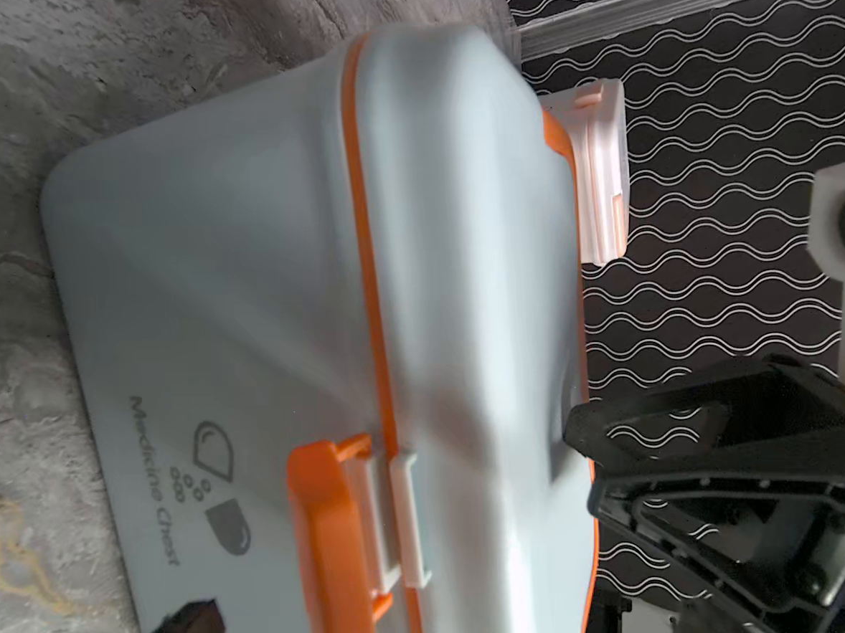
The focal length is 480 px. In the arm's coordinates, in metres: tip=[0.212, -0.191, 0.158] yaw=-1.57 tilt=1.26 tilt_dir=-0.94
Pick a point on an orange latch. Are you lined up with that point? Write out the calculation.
Orange latch: pixel (346, 608)
Going straight down, the gripper lands at: (373, 617)
Gap right in the picture: about -0.008 m
Gap up in the picture: about 0.003 m
Picture right, in the arm's axes = (cos(yaw), sin(yaw)) = (cos(-1.57), sin(-1.57)) = (0.001, -1.000)
Picture up, in the arm's axes = (-sin(yaw), cos(yaw)) = (1.000, 0.001)
Move = gap right * picture right + gap up * picture up = -0.008 * (0.001, -1.000) + 0.003 * (1.000, 0.001) = (0.003, 0.008) m
Goal = tip + move = (0.212, -0.191) + (0.003, 0.008) = (0.215, -0.183) m
Distance to move = sqrt(0.003^2 + 0.008^2) = 0.009 m
Lined up (within 0.02 m)? 0.009 < 0.02, so yes
